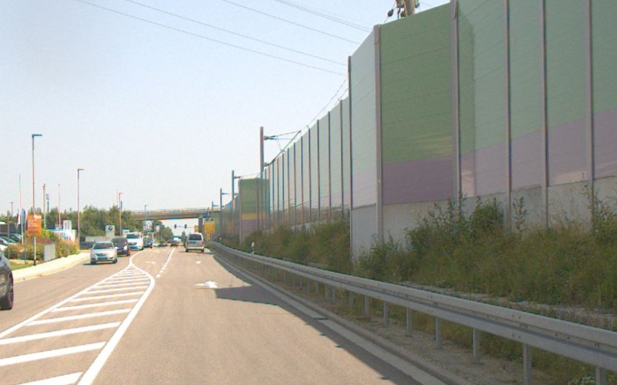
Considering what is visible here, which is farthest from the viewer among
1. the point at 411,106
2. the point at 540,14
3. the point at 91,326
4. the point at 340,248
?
the point at 340,248

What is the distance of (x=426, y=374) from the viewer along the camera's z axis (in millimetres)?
12716

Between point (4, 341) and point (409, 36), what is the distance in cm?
1494

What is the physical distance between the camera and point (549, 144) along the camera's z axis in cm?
2033

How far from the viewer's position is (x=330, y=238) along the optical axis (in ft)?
133

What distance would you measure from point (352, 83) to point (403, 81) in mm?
5949

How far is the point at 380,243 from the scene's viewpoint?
2898cm

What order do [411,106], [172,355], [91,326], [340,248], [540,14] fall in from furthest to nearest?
[340,248], [411,106], [540,14], [91,326], [172,355]

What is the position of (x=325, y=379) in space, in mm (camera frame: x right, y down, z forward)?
(179, 1970, 11962)

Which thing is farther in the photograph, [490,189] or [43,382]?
[490,189]

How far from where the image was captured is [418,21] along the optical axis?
1096 inches

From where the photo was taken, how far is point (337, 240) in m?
35.2

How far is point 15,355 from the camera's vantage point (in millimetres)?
14456

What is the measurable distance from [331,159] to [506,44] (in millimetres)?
25862

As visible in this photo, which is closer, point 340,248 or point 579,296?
point 579,296

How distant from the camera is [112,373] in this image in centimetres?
1218

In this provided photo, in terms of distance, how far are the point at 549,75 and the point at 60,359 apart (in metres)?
10.8

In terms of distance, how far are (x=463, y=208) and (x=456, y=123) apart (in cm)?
200

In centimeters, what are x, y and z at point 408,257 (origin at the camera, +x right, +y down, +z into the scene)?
(238, 148, 2610)

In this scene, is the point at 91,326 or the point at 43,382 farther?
the point at 91,326

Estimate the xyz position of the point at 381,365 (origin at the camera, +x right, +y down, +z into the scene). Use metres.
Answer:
(0.90, 2.05, 13.48)

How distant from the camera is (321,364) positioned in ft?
44.5

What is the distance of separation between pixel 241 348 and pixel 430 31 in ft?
45.6
